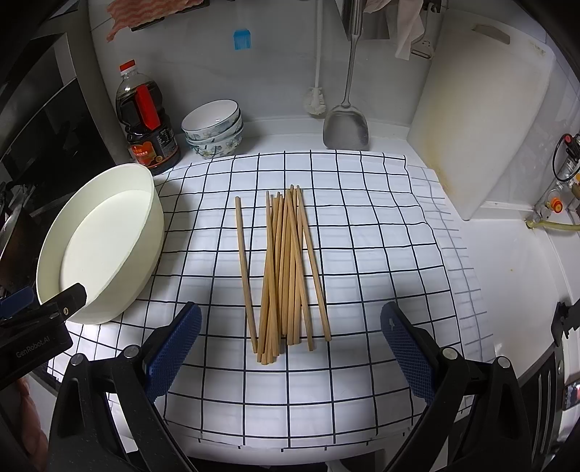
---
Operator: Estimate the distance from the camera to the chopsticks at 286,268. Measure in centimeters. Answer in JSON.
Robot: {"answer_cm": 28.6}
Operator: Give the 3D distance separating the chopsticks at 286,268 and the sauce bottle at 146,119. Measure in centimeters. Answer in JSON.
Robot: {"answer_cm": 38.2}
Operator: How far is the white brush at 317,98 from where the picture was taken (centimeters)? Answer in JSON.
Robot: {"answer_cm": 39.1}
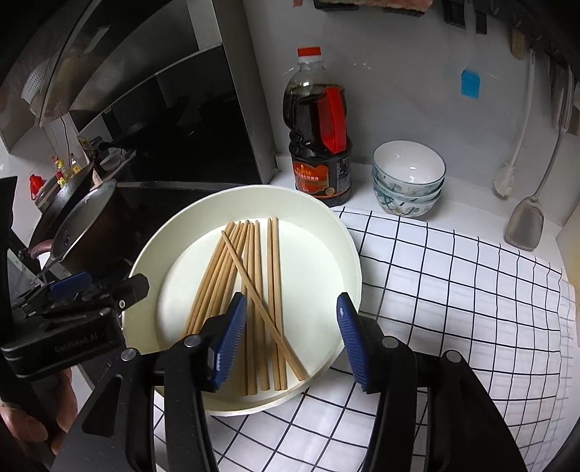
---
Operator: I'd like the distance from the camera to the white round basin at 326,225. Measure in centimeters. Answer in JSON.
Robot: {"answer_cm": 27.3}
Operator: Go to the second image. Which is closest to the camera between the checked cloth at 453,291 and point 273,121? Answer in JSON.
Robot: {"answer": "checked cloth at 453,291"}
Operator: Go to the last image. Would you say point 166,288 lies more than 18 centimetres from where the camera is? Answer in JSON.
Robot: {"answer": true}
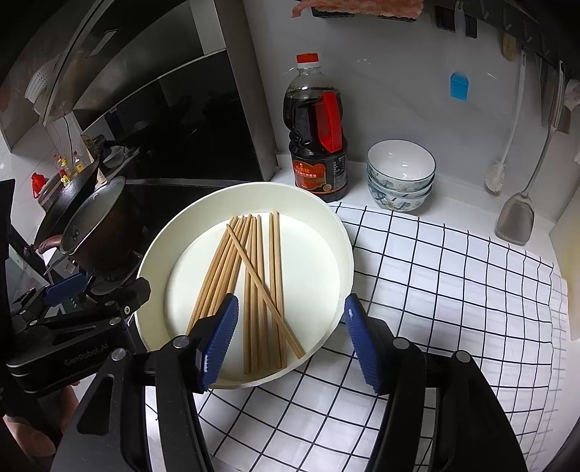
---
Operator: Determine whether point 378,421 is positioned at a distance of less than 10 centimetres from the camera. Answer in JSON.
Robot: {"answer": false}
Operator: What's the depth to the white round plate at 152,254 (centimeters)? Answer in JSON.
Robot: {"answer_cm": 29.6}
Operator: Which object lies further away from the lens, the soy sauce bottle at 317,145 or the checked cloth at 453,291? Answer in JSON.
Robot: {"answer": "soy sauce bottle"}
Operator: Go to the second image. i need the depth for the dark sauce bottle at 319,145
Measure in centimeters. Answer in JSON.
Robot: {"answer_cm": 30.2}
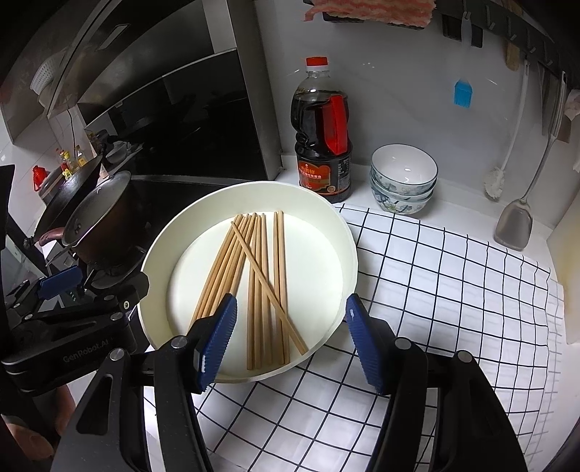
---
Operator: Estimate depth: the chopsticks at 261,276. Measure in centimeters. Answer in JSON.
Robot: {"answer_cm": 29.3}
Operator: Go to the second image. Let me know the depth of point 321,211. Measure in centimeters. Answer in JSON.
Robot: {"answer_cm": 27.1}
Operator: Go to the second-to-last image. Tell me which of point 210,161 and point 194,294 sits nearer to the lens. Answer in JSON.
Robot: {"answer": "point 194,294"}
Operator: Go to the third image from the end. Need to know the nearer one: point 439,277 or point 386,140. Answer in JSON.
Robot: {"answer": "point 439,277"}
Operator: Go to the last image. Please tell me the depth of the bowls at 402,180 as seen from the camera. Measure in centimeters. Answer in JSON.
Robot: {"answer_cm": 29.8}
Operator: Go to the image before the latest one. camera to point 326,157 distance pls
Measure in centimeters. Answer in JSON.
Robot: {"answer_cm": 33.0}
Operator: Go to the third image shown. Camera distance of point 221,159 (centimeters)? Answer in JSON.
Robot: {"answer_cm": 44.3}
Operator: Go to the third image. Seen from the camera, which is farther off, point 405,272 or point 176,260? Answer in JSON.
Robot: {"answer": "point 176,260"}
